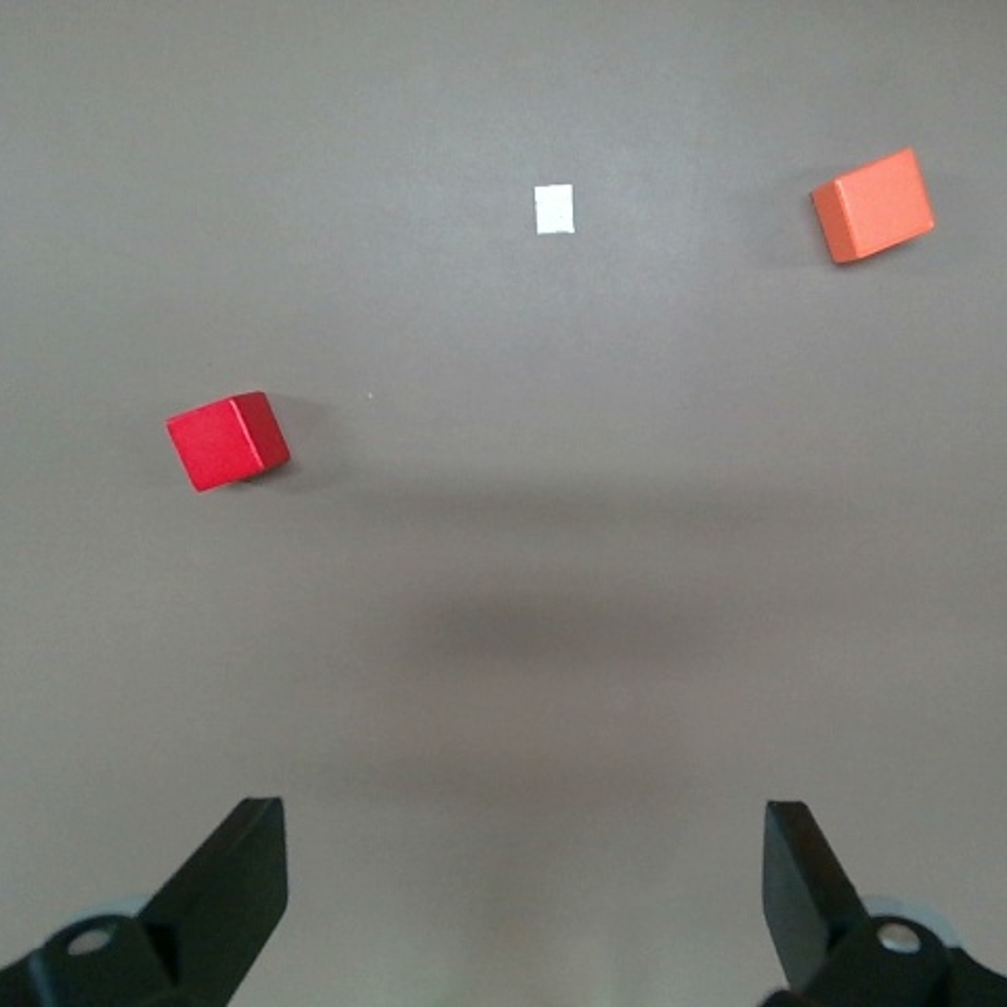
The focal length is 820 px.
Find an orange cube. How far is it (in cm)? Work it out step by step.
Position in the image: (873, 208)
Opposite edges: (859, 169), (889, 245)
Size in the image = √((889 - 859)² + (245 - 169)²) = 82 px
Actual size ≈ 4.7 cm
Depth = focal length · actual size / size in the image = 820 · 4.7 / 82 = 47.0 cm
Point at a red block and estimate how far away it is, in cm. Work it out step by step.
Position in the image: (229, 439)
Opposite edges: (181, 458), (275, 423)
Size in the image = √((275 - 181)² + (458 - 423)²) = 100 px
Actual size ≈ 6.2 cm
Depth = focal length · actual size / size in the image = 820 · 6.2 / 100 = 50.8 cm
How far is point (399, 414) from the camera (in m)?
0.553
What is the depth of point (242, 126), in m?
0.510
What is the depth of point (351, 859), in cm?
63.3
